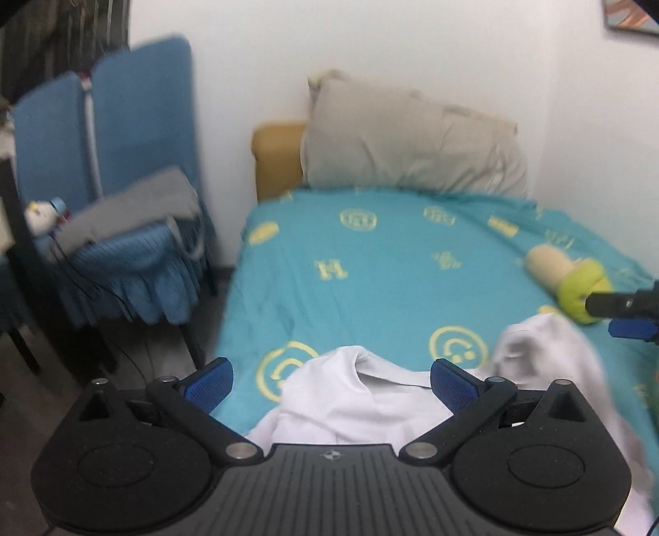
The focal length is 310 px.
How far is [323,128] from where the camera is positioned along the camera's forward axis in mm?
671

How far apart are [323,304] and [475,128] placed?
66.6 centimetres

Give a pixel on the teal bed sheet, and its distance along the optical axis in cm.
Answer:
(391, 279), 40.1 cm

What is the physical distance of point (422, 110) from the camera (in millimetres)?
653

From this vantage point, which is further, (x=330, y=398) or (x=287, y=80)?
(x=287, y=80)

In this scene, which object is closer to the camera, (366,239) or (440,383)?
(440,383)

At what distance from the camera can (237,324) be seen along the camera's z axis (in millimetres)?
336

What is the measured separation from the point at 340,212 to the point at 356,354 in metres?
0.407

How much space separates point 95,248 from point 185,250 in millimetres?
202

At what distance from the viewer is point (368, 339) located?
1.015ft

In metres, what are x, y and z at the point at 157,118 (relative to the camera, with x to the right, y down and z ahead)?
(-0.505, -0.487, 0.675)

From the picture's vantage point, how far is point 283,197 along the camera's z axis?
685mm

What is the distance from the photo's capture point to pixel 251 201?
90.1 centimetres

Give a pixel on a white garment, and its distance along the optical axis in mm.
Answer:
(370, 400), 204 mm

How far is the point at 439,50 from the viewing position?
2.247ft

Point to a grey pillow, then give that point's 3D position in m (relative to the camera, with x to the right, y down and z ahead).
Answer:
[412,140], at (0.191, -0.352, 0.660)

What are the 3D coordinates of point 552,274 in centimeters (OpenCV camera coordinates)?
(36.0, -2.2, 40.8)

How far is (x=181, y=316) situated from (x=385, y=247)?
1.508 feet

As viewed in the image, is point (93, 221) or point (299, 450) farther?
point (93, 221)

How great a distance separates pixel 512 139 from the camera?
692mm
